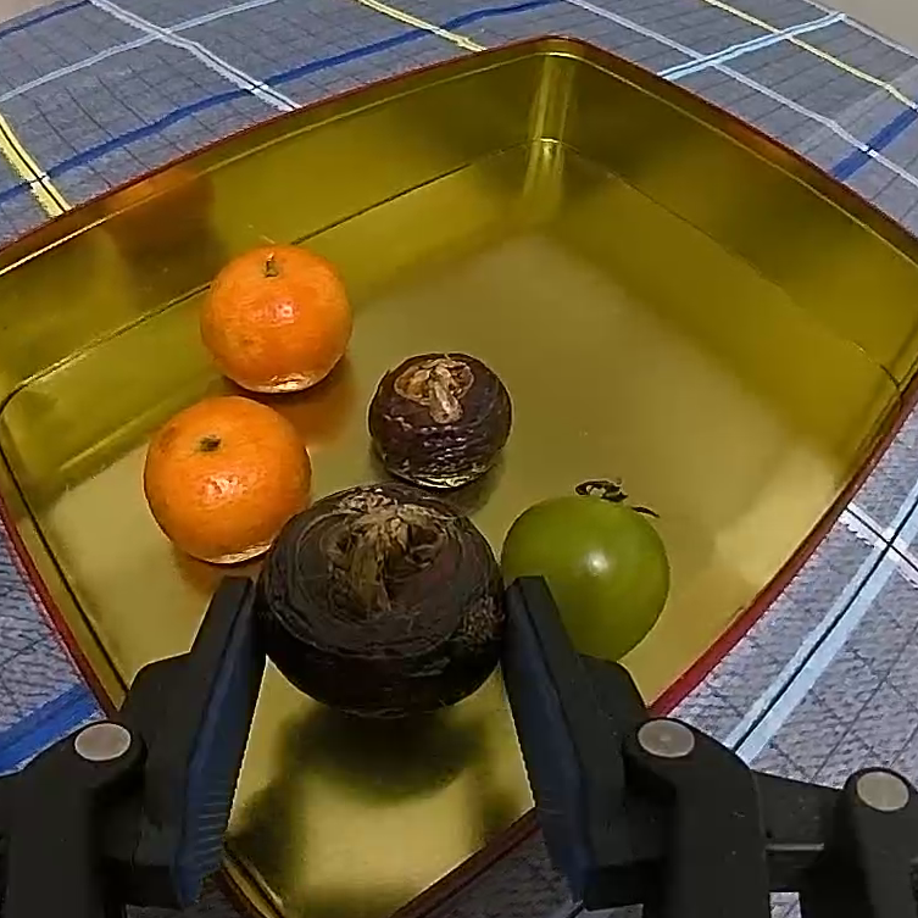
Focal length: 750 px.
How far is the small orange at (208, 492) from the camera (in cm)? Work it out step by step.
True span ≈ 3.6 cm
Edge pixels: (167, 534), (283, 418)
Span in pixels = sqrt((283 - 167)^2 + (534 - 418)^2) = 164 px
Distance from the camera = focal length * true span / span in pixels = 750 * 3.6 / 164 = 16.5 cm
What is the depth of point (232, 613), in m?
0.104
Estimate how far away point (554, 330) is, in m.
0.219
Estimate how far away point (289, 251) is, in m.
0.194
